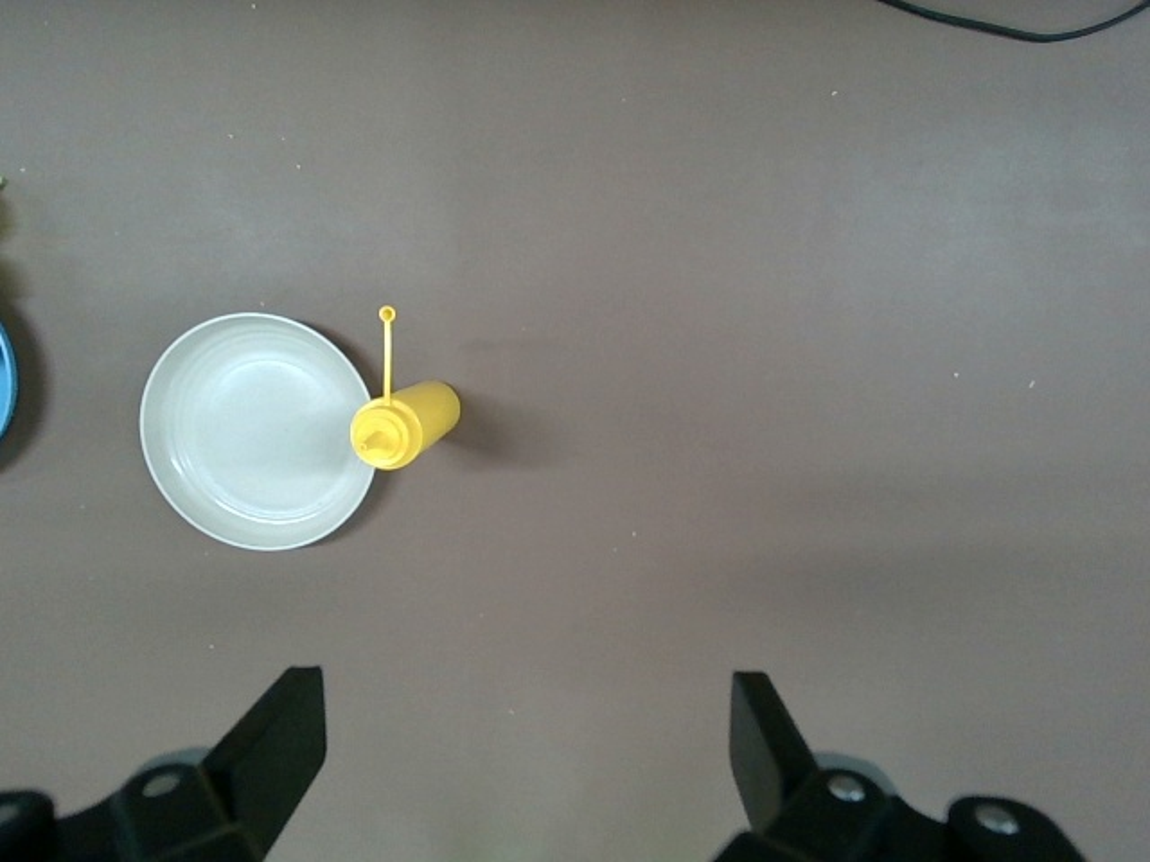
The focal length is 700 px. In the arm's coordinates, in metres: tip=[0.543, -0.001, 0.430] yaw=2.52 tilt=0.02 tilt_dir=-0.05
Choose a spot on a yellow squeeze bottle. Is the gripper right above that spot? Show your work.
Yellow squeeze bottle: at (398, 426)
Spot straight below the gripper: (571, 438)
Error right in the image ≈ -0.106 m
Error up in the image ≈ 0.030 m
Image right, in the arm's axes = (cos(yaw), sin(yaw)) = (cos(2.52), sin(2.52)) = (-0.813, 0.582)
Image up, in the arm's axes = (-sin(yaw), cos(yaw)) = (-0.582, -0.813)
Move = error right · image right + error up · image up = -0.106 · (-0.813, 0.582) + 0.030 · (-0.582, -0.813) = (0.069, -0.086) m
Goal = tip + move = (0.543, -0.001) + (0.069, -0.086) = (0.612, -0.087) m
Distance to move = √(0.069² + (-0.086)²) = 0.110 m
Lined up (within 0.02 m)? 0.110 ≥ 0.02, so no
